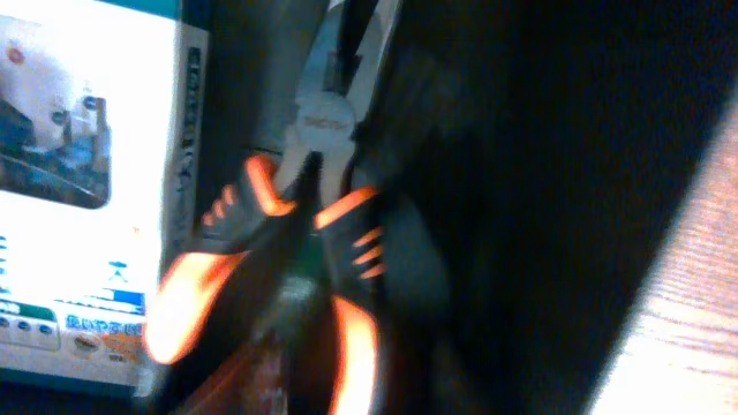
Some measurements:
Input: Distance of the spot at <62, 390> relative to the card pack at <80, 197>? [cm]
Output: about 7.4 centimeters
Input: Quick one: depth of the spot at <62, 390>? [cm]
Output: about 12.9 centimeters
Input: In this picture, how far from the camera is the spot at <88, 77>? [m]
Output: about 0.097 meters
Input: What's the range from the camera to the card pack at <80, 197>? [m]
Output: about 0.106 meters
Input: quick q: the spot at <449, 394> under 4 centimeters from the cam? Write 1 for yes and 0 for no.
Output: 0
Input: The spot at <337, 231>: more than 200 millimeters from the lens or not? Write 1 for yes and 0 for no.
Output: 0
